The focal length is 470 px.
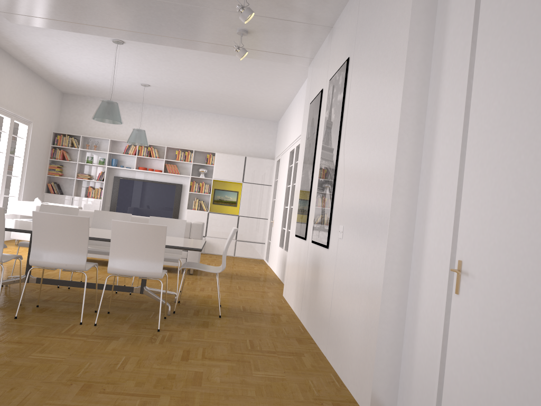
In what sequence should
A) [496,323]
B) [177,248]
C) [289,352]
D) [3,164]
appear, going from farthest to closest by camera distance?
[3,164] → [177,248] → [289,352] → [496,323]

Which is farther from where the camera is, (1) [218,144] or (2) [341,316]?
(1) [218,144]

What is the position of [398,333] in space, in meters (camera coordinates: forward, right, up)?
(2.80, 0.76, -0.84)

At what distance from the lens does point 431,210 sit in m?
2.63

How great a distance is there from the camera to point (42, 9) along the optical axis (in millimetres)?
5800

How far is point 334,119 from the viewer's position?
4.59 m

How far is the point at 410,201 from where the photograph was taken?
9.29 feet

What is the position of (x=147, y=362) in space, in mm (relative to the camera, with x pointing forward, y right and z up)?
(3285, -865, -1186)

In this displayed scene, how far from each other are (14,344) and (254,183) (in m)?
8.46

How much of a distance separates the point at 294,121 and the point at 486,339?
7.37m

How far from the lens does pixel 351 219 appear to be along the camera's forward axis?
3626 mm

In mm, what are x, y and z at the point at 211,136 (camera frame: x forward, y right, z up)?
(11859, -1505, 1430)

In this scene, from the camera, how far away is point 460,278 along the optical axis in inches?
86.1

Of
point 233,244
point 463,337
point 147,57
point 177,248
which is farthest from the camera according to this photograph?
point 233,244

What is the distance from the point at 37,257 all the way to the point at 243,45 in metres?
3.74

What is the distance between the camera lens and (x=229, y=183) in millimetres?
11779

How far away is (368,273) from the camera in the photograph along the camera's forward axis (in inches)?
121

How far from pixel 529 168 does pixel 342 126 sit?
8.53ft

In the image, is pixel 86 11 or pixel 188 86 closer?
pixel 86 11

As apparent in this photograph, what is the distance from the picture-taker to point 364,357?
2955 mm

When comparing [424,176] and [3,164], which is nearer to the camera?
[424,176]

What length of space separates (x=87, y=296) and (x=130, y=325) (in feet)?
4.09

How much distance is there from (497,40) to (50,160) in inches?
435
